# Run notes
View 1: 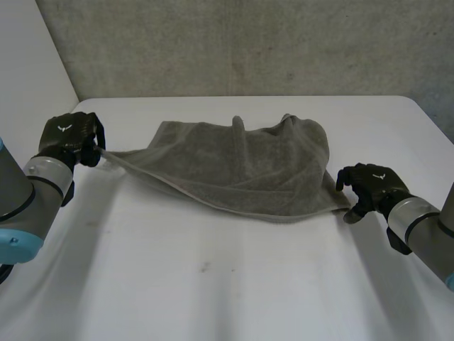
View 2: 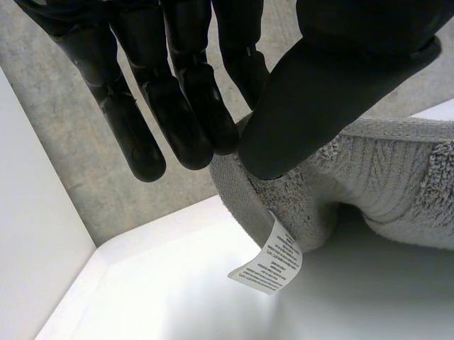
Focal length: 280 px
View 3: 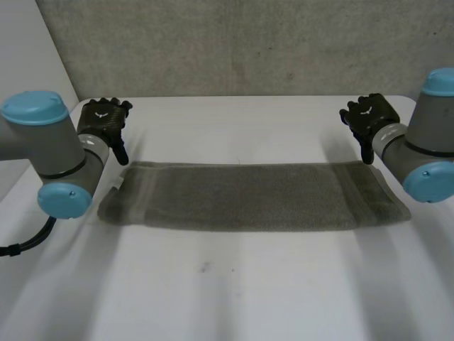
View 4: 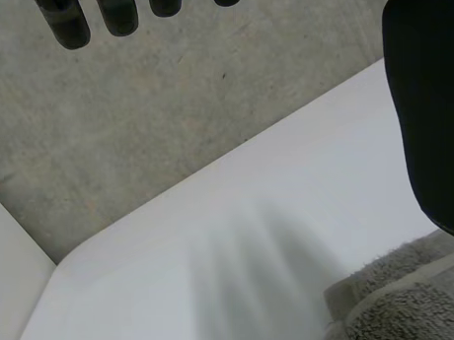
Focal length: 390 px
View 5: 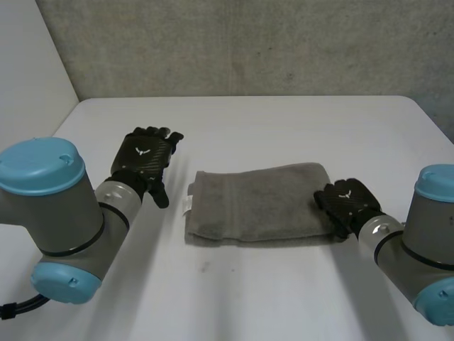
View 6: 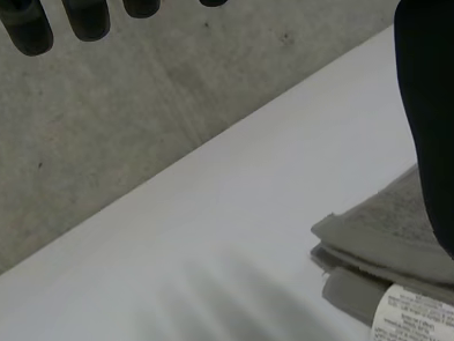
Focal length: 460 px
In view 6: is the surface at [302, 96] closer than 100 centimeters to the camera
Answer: Yes.
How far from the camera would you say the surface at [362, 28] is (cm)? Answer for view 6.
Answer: 78.8
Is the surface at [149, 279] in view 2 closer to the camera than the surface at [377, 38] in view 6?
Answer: Yes.
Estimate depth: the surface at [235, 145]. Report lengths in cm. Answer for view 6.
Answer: 64.0
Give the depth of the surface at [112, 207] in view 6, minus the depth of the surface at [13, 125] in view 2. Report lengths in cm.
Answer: 15.6
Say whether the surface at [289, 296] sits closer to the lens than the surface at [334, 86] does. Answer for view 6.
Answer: Yes.
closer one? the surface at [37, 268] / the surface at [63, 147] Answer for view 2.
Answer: surface at [37, 268]
